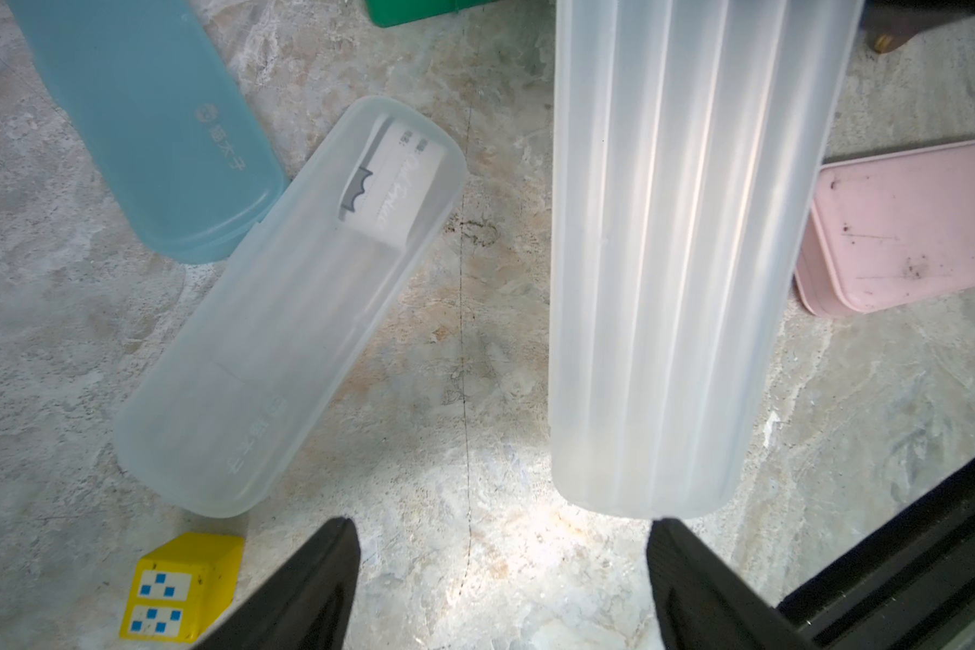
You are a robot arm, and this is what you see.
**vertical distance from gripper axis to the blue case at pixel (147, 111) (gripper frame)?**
9.6 centimetres up

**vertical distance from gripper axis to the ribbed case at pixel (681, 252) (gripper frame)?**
5.6 centimetres up

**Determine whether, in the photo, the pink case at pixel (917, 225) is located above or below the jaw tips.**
above

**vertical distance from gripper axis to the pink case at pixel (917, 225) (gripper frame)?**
3.9 centimetres up

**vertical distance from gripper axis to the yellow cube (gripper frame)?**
7.1 centimetres down

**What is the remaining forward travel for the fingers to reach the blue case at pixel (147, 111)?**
15.3 centimetres

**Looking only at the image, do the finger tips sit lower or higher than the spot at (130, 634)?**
higher

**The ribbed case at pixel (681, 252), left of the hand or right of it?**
right

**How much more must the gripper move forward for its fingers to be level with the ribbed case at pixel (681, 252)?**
4.8 centimetres

